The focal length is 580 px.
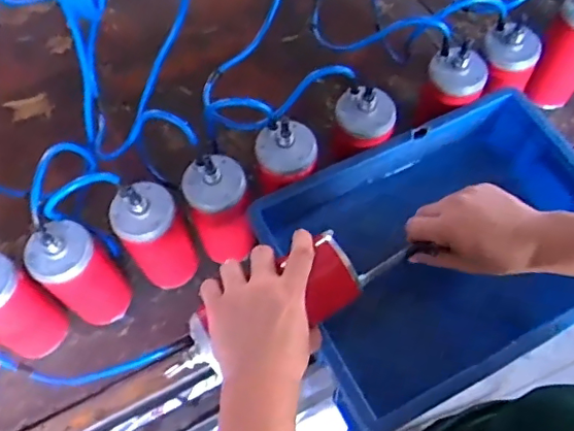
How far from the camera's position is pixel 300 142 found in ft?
2.28

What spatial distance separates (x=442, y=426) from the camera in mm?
571

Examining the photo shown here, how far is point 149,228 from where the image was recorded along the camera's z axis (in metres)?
0.66

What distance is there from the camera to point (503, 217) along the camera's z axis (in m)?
0.57

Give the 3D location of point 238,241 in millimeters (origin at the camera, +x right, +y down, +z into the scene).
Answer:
(-65, 35, 778)

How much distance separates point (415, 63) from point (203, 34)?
366 mm

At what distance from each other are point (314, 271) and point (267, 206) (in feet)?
0.46

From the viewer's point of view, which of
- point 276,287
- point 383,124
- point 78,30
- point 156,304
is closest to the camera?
point 276,287

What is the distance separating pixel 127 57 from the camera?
1.08 metres

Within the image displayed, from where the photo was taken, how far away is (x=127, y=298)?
76.9 centimetres

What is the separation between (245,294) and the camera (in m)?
0.55

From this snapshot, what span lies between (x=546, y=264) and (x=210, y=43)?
2.244 ft

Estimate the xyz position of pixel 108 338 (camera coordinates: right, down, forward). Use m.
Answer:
(-0.241, 0.167, 0.781)

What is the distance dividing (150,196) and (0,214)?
0.31 metres

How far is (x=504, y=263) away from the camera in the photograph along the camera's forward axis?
0.58 meters

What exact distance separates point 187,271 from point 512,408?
0.43 meters

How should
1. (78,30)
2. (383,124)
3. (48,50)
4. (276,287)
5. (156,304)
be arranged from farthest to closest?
(48,50) → (156,304) → (383,124) → (78,30) → (276,287)

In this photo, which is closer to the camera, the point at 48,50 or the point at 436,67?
the point at 436,67

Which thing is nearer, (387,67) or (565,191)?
(565,191)

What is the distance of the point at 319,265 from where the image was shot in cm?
57.6

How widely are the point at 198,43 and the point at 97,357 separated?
21.26 inches

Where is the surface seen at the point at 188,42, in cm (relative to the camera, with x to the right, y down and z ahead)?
(-16.8, -29.4, 98.2)

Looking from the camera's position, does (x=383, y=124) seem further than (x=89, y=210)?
No
